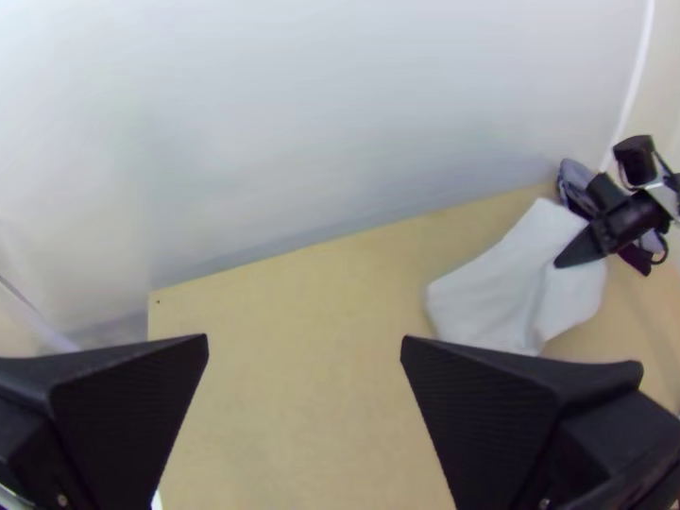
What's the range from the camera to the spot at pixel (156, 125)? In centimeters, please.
40.1

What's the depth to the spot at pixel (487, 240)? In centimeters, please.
59.1

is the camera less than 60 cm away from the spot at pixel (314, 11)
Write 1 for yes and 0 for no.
1

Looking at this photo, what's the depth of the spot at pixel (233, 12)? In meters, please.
0.325

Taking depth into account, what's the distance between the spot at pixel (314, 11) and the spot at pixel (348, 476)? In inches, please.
25.0

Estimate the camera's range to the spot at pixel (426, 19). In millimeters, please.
411

